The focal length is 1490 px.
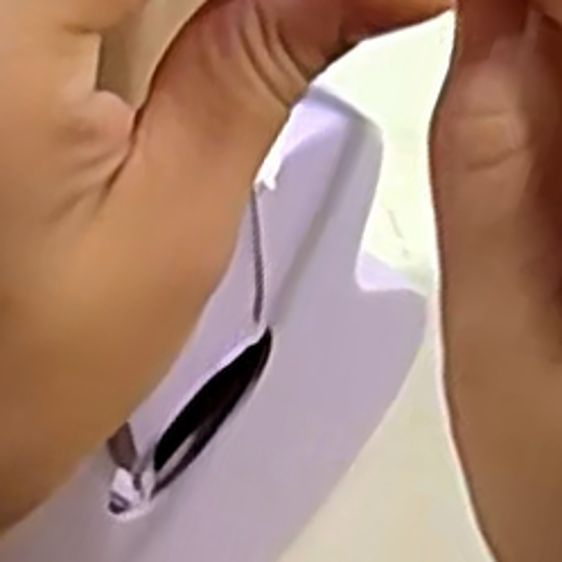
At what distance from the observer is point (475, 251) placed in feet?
0.69

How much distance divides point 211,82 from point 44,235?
0.109 ft

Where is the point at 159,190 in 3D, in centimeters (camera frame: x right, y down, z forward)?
(-1.6, -1.2, 20.0)

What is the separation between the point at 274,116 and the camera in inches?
8.13

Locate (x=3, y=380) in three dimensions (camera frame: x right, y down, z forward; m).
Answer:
(-0.036, 0.013, 0.197)

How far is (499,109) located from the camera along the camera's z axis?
20.4 cm

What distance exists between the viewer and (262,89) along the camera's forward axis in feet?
0.67

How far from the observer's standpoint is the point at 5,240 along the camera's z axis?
0.18 meters

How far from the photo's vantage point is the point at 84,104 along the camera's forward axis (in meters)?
0.18

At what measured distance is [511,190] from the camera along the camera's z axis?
206 mm

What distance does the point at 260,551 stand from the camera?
1.834 ft

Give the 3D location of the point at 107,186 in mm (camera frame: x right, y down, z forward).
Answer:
(-23, -13, 199)

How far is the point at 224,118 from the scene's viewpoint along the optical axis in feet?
0.67
